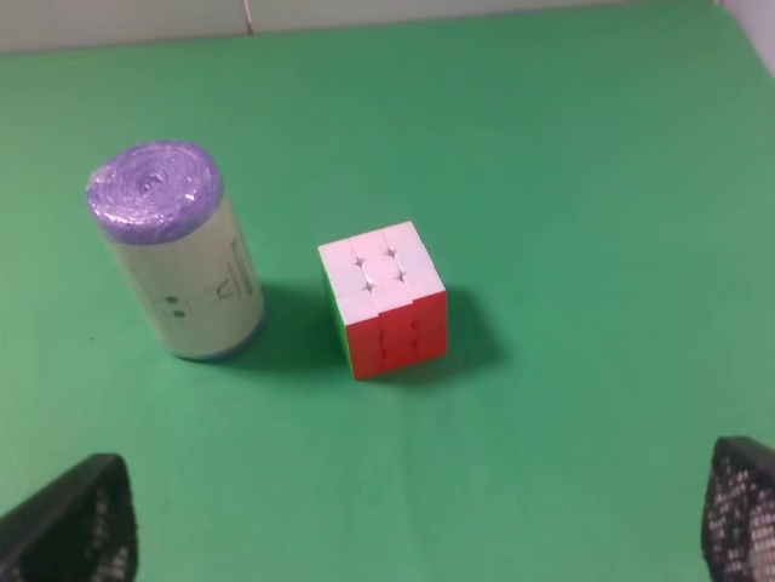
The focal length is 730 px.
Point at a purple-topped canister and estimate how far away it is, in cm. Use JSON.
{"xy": [160, 205], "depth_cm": 34.7}
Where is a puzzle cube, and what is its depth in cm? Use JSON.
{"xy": [385, 291], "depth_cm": 38.2}
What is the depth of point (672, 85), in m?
0.58
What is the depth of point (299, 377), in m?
0.42
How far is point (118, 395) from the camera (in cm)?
41.7
